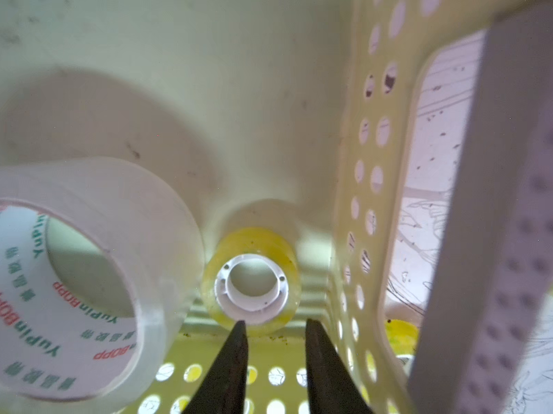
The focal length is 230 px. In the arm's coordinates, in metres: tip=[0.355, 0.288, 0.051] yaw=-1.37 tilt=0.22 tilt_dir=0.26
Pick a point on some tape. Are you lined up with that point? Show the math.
Tape: at (250, 283)
Going straight down, the gripper lands at: (280, 294)
Gap right in the image ≈ -0.017 m
Gap up in the image ≈ -0.003 m
Image right, in the arm's axes = (cos(yaw), sin(yaw)) = (cos(-1.37), sin(-1.37)) = (0.199, -0.980)
Image up, in the arm's axes = (-sin(yaw), cos(yaw)) = (0.980, 0.199)
Move = gap right × image right + gap up × image up = -0.017 × (0.199, -0.980) + (-0.003) × (0.980, 0.199) = (-0.006, 0.016) m
Target = tip + move = (0.355, 0.288) + (-0.006, 0.016) = (0.349, 0.304) m
Length of the move = √((-0.006)² + 0.016²) = 0.017 m
Lined up (within 0.02 m)? 0.017 < 0.02, so yes
